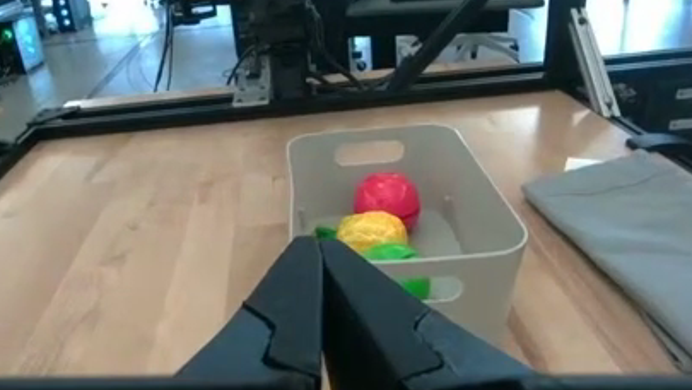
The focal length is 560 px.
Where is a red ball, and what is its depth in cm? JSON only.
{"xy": [387, 194], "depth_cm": 44.5}
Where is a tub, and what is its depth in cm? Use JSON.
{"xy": [474, 209], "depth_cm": 40.8}
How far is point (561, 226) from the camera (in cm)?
43.1
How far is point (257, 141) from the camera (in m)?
0.691
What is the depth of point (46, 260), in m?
0.488
